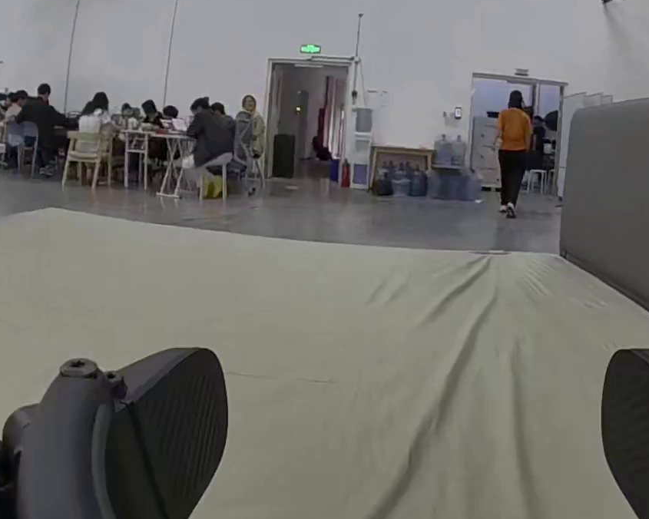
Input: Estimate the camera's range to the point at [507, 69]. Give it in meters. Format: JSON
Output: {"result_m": 6.271}
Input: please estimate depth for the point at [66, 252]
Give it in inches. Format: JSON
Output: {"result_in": 44.1}
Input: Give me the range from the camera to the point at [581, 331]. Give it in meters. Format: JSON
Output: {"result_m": 0.763}
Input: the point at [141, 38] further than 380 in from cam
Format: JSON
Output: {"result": false}
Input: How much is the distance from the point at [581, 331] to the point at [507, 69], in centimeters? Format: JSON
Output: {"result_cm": 687.8}
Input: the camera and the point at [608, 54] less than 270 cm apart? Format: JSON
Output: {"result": false}
